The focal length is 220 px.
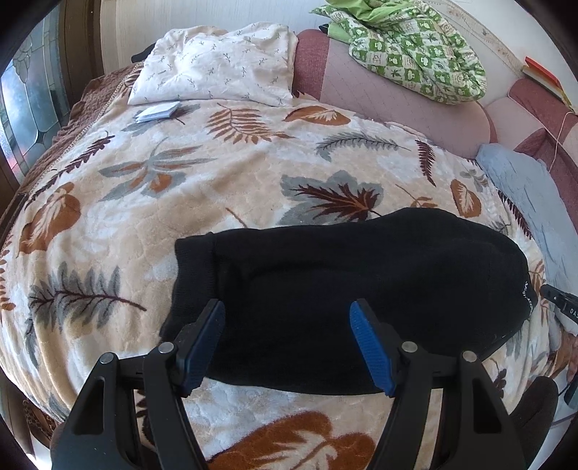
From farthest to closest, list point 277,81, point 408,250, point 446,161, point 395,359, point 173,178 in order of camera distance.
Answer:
point 446,161 → point 277,81 → point 173,178 → point 408,250 → point 395,359

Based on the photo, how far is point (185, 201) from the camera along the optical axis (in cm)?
20.5

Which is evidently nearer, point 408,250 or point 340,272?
point 340,272

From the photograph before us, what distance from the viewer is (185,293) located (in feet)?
0.478

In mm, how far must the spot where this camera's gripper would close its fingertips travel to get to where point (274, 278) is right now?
44

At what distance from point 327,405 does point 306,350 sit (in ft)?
0.175

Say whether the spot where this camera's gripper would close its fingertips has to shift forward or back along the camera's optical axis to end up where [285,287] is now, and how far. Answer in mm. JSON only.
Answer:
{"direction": "forward", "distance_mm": 40}

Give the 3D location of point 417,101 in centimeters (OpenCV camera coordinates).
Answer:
(36.1, -39.6, 44.7)

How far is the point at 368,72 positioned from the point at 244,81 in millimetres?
321

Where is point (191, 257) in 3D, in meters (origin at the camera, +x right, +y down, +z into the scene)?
(-0.072, 0.011, 0.155)

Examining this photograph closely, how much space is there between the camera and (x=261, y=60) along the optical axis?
14.08 inches

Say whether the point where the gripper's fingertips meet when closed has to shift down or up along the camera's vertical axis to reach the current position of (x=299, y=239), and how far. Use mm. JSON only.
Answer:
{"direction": "up", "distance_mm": 38}

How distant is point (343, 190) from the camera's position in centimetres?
28.5

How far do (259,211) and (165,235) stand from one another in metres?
0.102

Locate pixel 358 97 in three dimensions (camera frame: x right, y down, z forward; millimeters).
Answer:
(186, -384, 474)

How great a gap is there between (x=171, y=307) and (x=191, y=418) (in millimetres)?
90

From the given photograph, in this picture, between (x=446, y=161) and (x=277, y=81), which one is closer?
(x=277, y=81)

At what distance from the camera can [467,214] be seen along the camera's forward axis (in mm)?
332

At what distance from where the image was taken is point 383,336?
0.079m

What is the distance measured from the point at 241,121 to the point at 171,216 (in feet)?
0.825

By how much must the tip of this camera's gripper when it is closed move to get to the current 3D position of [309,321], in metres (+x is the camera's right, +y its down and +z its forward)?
(0.016, 0.023, 0.026)

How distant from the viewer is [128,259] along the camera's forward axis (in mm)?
161

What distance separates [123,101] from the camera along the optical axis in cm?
33.5

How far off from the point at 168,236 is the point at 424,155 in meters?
0.529

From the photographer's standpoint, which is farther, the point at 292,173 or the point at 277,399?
the point at 292,173

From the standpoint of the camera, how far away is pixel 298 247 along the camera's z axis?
18.6 centimetres

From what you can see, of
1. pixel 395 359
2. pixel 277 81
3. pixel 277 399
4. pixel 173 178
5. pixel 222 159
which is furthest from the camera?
pixel 277 81
